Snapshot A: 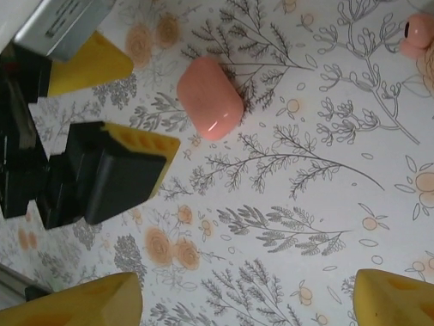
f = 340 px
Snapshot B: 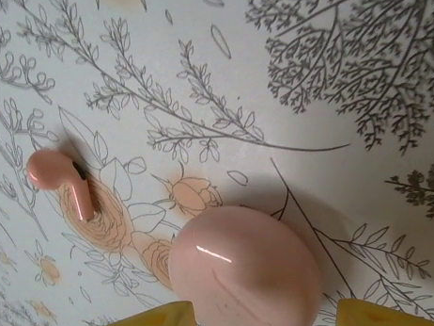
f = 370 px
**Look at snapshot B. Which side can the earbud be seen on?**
left

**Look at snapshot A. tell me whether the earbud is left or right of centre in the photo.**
right

